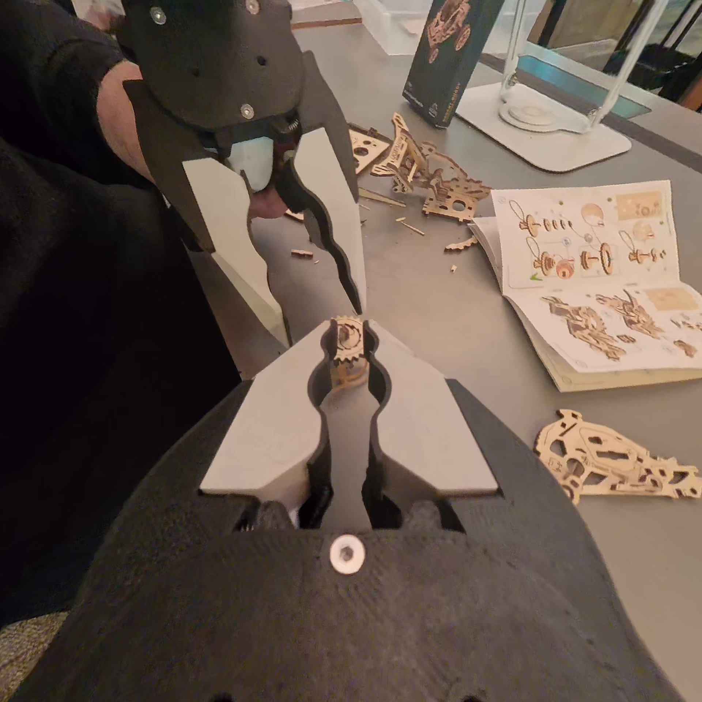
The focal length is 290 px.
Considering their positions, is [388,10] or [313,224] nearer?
[313,224]

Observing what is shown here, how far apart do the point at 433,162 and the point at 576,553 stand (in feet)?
1.283

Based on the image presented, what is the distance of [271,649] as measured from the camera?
0.040 metres

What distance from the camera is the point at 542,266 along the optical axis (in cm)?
24.2

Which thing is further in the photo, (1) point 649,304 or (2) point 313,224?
(1) point 649,304

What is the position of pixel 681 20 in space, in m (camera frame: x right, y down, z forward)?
(1.573, -1.575, 1.402)

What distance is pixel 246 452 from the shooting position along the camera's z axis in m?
0.071

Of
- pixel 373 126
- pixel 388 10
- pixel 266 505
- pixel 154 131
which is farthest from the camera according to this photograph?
pixel 388 10

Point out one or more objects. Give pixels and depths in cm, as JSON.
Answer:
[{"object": "gear", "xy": [347, 340], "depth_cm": 16.6}, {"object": "open instruction booklet", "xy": [608, 285], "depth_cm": 24.8}, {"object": "flat cut-out wooden panel", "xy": [608, 467], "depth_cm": 17.0}, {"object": "dark upright box", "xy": [444, 56], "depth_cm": 34.5}, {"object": "partly built wooden model", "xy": [429, 178], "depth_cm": 28.6}, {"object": "white stand", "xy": [550, 129], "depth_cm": 38.2}]

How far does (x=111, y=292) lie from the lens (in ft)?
0.745

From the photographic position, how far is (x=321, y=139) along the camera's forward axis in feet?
0.508

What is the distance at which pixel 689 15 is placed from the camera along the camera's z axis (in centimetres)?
137.8

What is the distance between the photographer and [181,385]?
0.215m

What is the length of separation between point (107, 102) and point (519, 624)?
274 millimetres

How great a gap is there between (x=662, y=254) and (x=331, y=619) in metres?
0.367

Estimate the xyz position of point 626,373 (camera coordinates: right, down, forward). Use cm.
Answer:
(18.9, 1.6, 20.2)

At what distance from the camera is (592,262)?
0.247 metres

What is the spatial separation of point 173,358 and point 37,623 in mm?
893
